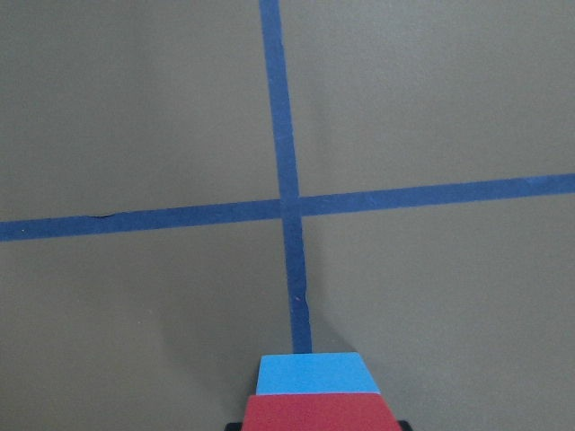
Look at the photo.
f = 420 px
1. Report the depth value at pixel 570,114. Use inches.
about 8.5 inches
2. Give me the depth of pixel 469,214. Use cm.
about 21.5 centimetres
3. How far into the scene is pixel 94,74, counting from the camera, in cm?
about 21.4 centimetres
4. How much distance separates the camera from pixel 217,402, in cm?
about 21.6 centimetres
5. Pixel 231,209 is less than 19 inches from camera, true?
yes
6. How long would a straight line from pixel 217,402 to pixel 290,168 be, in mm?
about 127 millimetres
